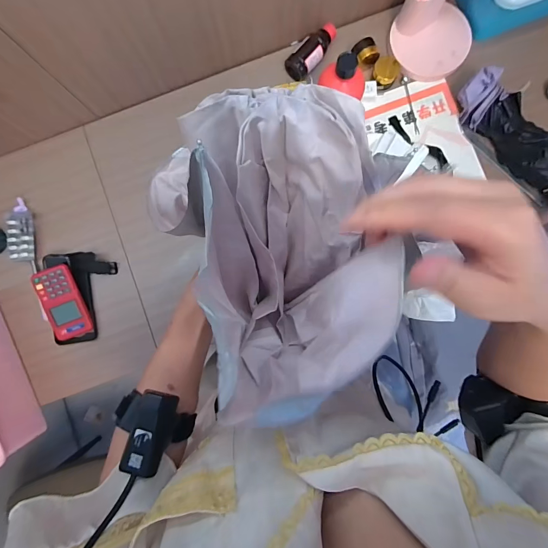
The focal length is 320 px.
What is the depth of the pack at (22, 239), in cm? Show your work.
Opposite edges: (19, 212), (22, 261)
True span ~ 9.2 cm
Span in the image = sqrt((22 - 19)**2 + (261 - 212)**2) = 49 px
Depth = focal length * true span / span in the image = 320 * 9.2 / 49 = 60.1 cm
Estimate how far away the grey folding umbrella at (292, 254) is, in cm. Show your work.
Opposite edges: (273, 87), (273, 426)
True span ~ 27.1 cm
Span in the image = 426 - 87 = 339 px
Depth = focal length * true span / span in the image = 320 * 27.1 / 339 = 25.6 cm
